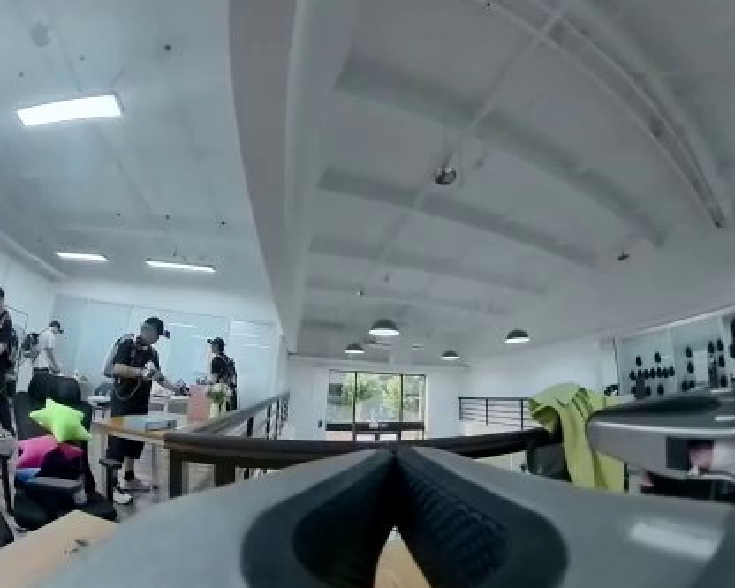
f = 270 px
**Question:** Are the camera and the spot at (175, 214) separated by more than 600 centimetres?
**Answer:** no

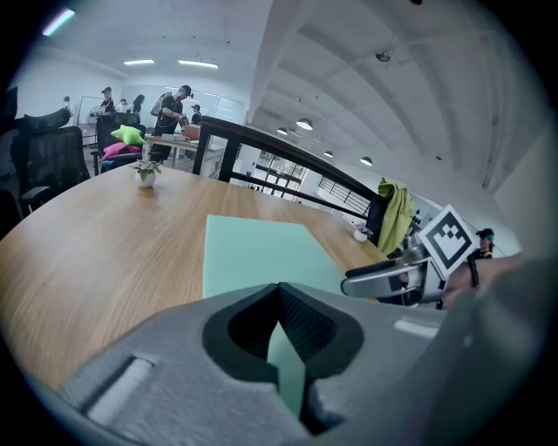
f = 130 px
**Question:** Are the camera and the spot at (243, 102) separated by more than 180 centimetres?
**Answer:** yes

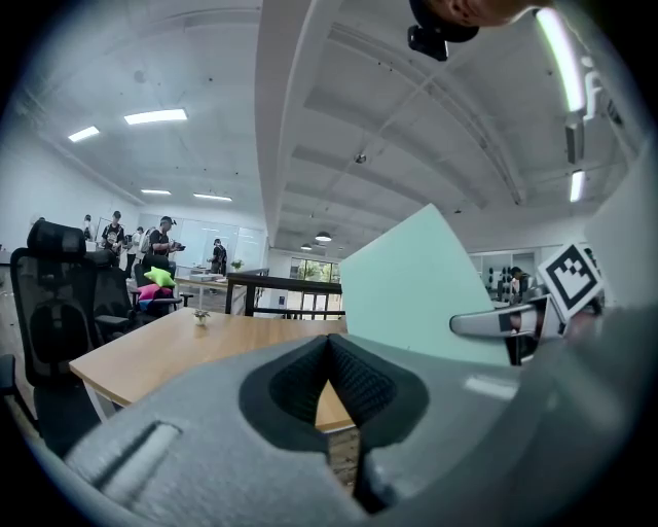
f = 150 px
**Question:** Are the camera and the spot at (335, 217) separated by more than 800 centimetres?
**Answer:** no

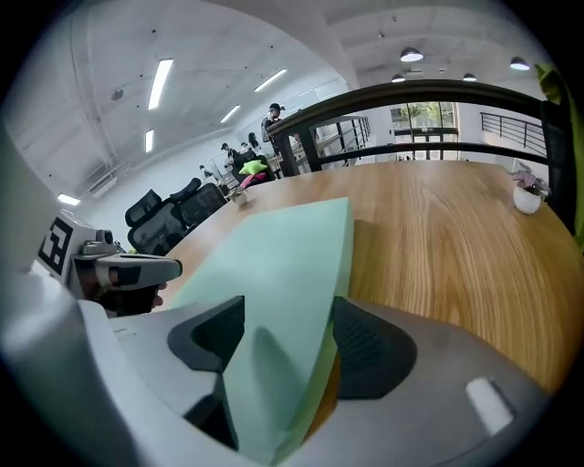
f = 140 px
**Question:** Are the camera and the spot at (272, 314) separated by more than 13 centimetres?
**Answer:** no

